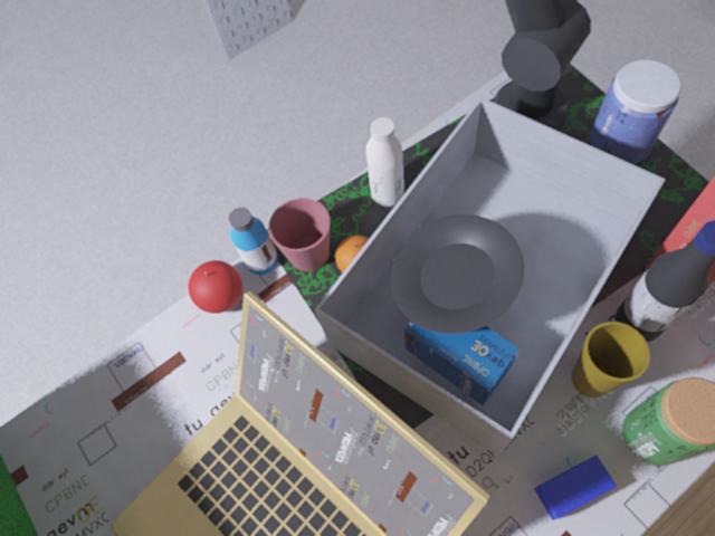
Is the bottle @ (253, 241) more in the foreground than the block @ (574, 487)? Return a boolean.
False
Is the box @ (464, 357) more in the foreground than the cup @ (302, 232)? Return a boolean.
True
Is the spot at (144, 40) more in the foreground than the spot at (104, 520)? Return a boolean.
False
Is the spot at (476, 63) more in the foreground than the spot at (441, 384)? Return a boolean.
False
